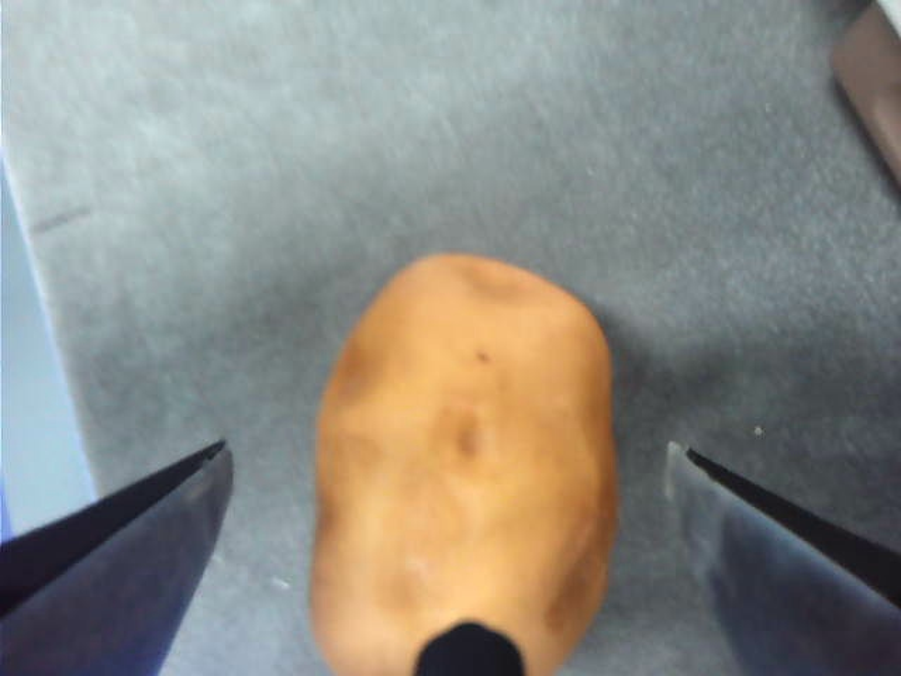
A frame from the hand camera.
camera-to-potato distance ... 11 centimetres
